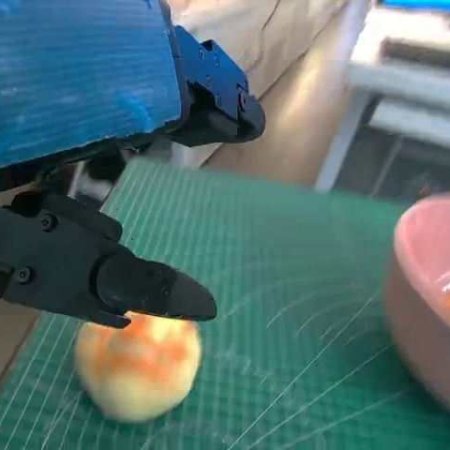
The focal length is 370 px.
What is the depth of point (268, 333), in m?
0.29
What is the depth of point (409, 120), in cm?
88.8
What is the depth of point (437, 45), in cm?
95.2
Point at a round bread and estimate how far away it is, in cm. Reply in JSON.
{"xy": [137, 368], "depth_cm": 20.2}
